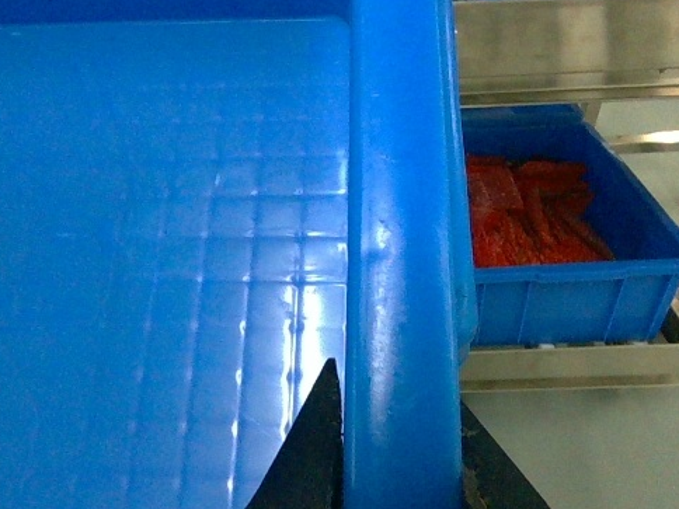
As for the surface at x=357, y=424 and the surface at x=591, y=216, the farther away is the surface at x=591, y=216.
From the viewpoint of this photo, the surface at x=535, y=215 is 100 centimeters away.
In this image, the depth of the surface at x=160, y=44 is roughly 30 centimeters.
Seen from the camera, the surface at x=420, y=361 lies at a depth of 8 centimeters.
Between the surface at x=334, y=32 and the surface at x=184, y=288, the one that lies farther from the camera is the surface at x=334, y=32.
